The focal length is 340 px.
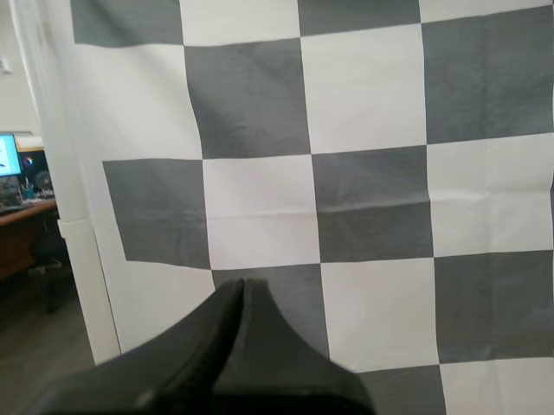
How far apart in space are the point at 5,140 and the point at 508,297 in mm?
4132

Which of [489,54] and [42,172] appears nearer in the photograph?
[489,54]

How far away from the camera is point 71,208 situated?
49.7cm

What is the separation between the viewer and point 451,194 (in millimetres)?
451

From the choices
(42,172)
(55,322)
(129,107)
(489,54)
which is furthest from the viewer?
(42,172)

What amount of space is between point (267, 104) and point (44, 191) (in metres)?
3.792

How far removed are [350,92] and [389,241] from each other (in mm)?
209

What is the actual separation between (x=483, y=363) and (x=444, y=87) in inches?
15.04

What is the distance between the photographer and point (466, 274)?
45.9 centimetres

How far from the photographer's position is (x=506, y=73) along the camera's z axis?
41.7cm

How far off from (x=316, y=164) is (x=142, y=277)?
1.026 feet

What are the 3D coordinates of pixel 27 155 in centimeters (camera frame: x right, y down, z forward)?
(-271.8, -55.0, 353.9)

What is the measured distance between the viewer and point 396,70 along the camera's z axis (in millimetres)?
437

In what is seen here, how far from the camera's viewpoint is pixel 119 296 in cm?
53.5

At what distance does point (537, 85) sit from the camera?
1.359 feet

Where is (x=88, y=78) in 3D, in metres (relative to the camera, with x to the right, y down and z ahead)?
(-0.272, -0.181, 0.467)

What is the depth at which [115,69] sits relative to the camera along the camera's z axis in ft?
1.517

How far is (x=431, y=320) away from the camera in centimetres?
46.8

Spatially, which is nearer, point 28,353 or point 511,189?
point 511,189

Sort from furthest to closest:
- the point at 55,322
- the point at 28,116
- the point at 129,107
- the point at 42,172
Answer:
the point at 28,116, the point at 42,172, the point at 55,322, the point at 129,107

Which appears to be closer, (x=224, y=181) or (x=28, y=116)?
(x=224, y=181)

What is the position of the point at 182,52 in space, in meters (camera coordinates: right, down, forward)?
(-0.137, -0.211, 0.456)

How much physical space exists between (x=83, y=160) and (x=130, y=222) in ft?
0.378
